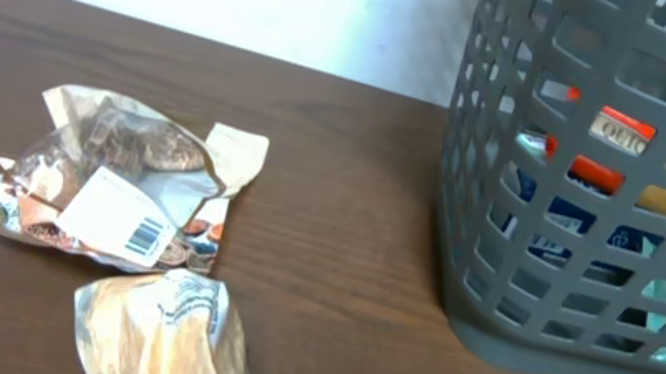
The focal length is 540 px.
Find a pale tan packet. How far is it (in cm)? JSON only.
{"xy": [159, 328], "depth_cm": 21.5}
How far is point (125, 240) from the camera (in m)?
0.270
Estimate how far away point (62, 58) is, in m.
0.451
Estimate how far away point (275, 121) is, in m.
0.475
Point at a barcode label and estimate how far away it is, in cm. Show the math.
Position in the image: (115, 219)
Edge pixels: (76, 193), (163, 251)
Apparent span = sqrt((163 - 76)**2 + (251 - 193)**2) = 105 px
Real span ~ 5.0 cm
Depth = focal length * real span / apparent span = 540 * 5.0 / 105 = 25.7 cm
